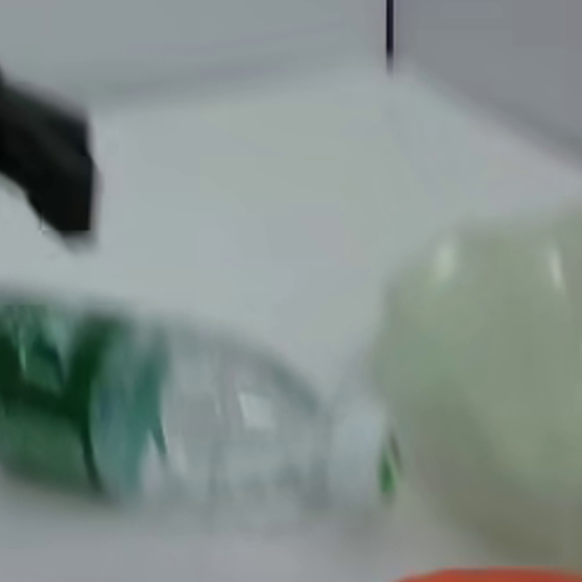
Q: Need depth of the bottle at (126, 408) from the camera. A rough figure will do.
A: Roughly 47 cm from the viewpoint.
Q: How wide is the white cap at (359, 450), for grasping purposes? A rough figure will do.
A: Approximately 2 cm.
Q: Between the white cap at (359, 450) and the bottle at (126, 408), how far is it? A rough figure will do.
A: About 8 cm apart.
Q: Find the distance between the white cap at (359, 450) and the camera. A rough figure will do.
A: The depth is 45 cm.
